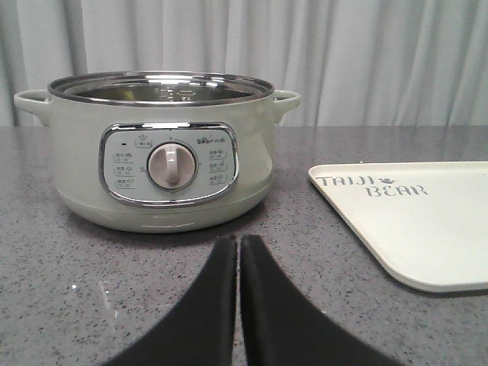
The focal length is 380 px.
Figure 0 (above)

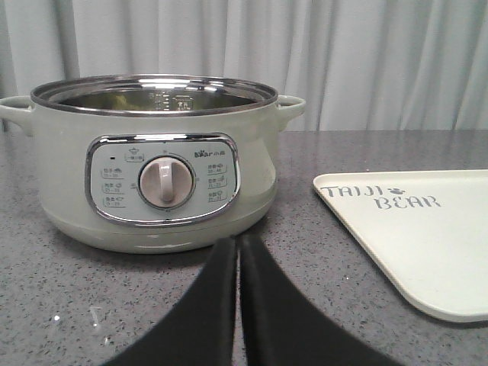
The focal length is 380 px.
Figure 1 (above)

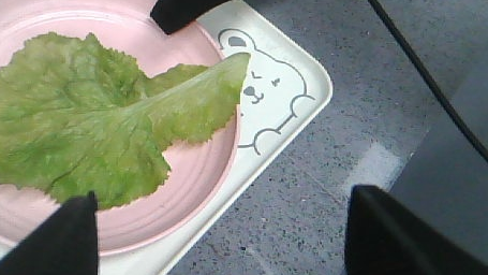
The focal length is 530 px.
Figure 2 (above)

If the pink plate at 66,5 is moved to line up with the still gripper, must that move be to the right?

yes

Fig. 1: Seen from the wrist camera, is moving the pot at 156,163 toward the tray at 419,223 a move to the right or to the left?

right

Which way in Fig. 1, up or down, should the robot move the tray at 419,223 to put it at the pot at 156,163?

up

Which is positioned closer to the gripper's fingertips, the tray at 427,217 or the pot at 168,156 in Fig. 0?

the pot

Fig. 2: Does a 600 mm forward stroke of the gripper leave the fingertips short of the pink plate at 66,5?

no

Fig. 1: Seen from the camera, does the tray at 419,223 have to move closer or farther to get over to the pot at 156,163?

closer

